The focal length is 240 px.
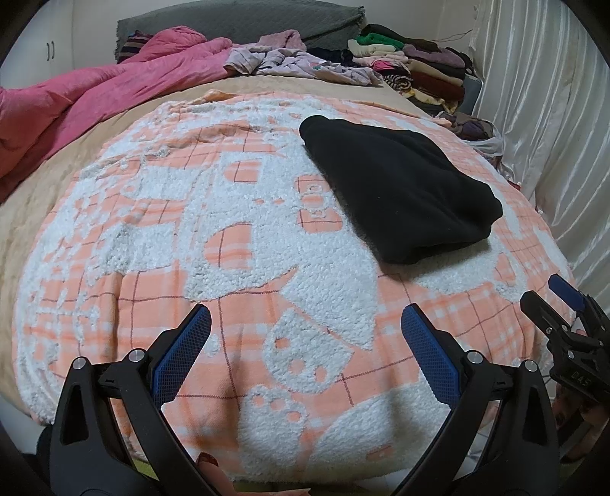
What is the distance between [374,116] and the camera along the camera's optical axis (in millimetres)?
543

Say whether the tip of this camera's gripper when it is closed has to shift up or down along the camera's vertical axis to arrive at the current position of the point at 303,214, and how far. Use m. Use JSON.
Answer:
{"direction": "up", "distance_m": 0.065}

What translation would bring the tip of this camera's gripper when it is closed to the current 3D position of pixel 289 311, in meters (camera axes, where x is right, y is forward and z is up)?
(-0.011, 0.040, -0.016)

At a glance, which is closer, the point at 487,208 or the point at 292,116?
the point at 487,208

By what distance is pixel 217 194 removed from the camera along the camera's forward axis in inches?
9.82

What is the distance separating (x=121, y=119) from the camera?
45.5cm

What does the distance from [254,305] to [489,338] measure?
0.237 metres

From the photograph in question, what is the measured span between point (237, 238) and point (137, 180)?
0.185 meters

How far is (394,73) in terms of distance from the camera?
1253mm

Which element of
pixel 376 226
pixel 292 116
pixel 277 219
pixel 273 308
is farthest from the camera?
pixel 292 116

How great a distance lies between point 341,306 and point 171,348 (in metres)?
0.134

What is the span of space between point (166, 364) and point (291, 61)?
1.143 metres

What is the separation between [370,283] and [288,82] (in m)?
0.826

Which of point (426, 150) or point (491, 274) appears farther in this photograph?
point (426, 150)

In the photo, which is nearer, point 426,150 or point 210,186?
point 210,186

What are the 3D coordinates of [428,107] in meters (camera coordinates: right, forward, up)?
(0.932, 1.371, 1.020)

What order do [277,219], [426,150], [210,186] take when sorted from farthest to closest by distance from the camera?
[426,150]
[210,186]
[277,219]

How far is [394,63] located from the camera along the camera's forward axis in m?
1.222

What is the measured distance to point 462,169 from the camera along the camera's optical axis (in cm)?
40.6

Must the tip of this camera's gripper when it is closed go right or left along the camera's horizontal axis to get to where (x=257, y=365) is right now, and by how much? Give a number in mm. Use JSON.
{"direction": "left", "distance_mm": 32}

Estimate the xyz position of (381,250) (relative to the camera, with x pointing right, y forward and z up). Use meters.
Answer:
(0.067, 0.200, -0.006)

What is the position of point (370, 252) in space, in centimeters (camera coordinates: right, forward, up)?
(6.2, 21.7, -0.8)

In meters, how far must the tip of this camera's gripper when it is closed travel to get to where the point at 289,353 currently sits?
0.049

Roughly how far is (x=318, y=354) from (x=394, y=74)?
5.873 feet

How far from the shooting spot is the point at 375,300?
0.187 meters

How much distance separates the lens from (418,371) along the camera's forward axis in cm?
15.3

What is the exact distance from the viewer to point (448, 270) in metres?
0.218
